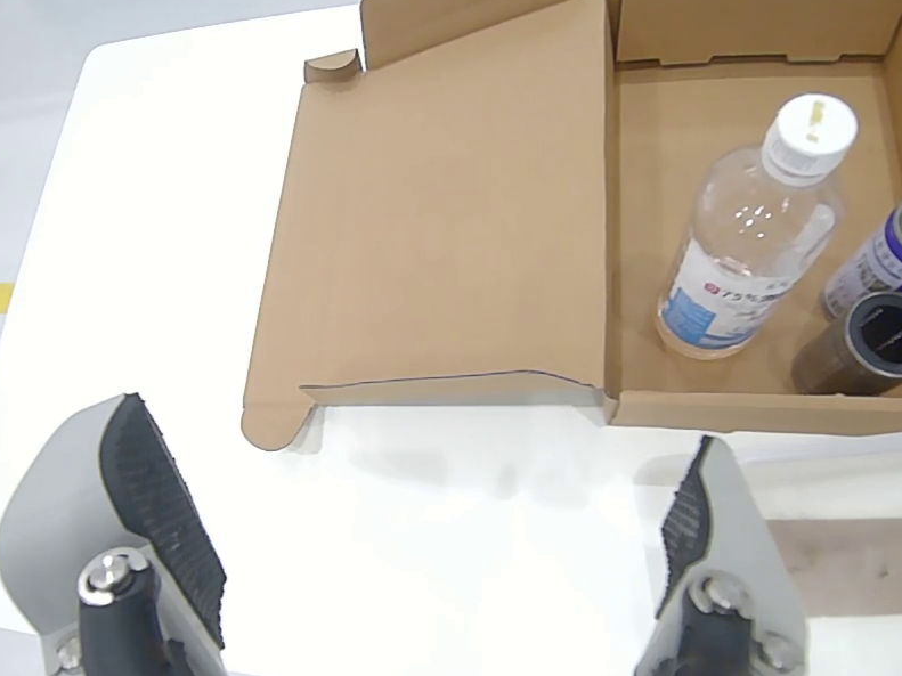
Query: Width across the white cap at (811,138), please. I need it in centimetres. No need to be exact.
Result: About 3 cm
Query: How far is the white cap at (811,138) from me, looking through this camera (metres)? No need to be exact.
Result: About 0.20 m
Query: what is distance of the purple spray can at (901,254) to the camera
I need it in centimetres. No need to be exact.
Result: About 28 cm
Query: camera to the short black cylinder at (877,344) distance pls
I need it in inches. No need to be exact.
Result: About 12 in
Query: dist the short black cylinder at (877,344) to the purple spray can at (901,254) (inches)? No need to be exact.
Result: About 2 in
